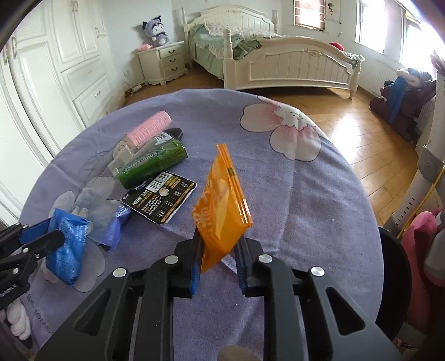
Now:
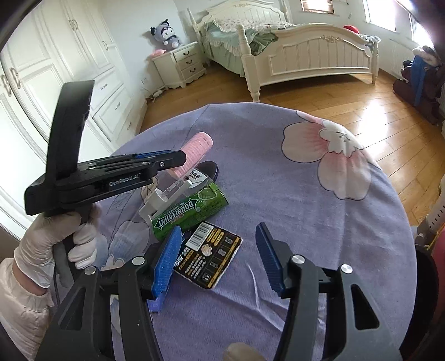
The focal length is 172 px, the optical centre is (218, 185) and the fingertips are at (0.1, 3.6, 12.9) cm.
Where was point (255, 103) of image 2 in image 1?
[223, 89]
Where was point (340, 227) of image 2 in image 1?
[289, 180]
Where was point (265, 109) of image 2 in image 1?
[230, 93]
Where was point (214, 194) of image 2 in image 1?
[176, 146]
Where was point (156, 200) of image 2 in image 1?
[125, 154]
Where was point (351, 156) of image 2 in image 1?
[303, 129]
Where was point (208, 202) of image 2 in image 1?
[170, 152]
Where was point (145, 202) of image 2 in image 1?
[114, 158]
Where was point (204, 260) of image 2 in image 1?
[160, 199]
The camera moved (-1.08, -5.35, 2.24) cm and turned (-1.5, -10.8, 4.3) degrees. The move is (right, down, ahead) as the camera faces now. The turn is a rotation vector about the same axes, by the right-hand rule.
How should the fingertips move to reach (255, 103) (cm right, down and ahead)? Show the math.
In image 1: (223, 89)
Lens distortion: too large to triangulate
Depth by eye ≈ 24.4 cm
Right of the camera ≈ 5.9 cm
Down from the camera ≈ -12.9 cm
From the fingertips = (right, down, depth) - fingertips = (5.9, -12.9, 24.4) - (0.1, 3.6, 12.9) = (5.8, -16.5, 11.5) cm
Between the fingers? no
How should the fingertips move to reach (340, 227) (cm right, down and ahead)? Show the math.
In image 1: (289, 180)
Lens distortion: too large to triangulate
Depth by eye ≈ 12.4 cm
Right of the camera ≈ 11.1 cm
Down from the camera ≈ 3.8 cm
From the fingertips = (right, down, depth) - fingertips = (11.1, 3.8, 12.4) - (0.1, 3.6, 12.9) = (11.0, 0.2, -0.5) cm
Between the fingers? no
